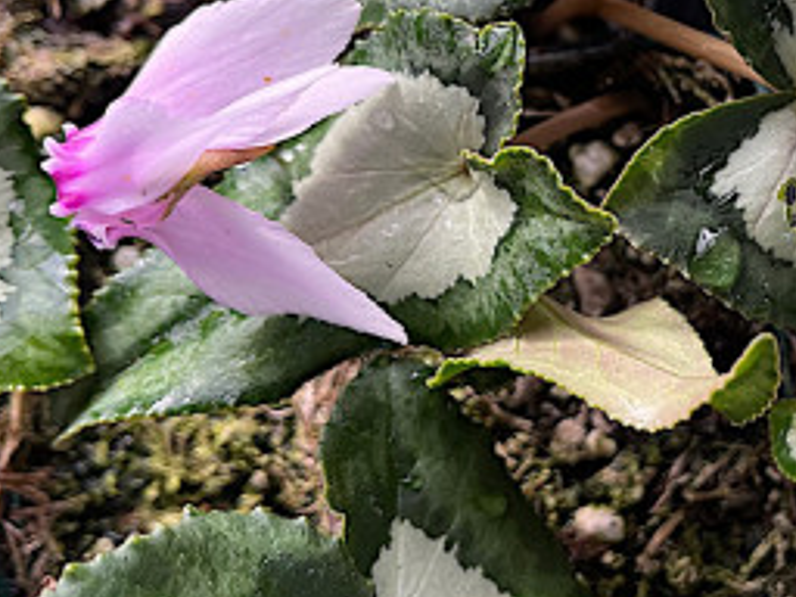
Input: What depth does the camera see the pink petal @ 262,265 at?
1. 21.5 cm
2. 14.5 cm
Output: 1. 21.5 cm
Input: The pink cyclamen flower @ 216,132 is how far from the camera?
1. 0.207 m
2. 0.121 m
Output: 1. 0.207 m
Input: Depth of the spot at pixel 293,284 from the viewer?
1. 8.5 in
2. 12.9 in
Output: 1. 8.5 in
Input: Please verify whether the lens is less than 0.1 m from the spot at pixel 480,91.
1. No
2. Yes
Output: 1. No
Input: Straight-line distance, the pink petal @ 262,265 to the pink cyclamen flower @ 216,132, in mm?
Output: 14 mm
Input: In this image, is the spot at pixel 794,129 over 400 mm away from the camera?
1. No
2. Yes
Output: 1. No
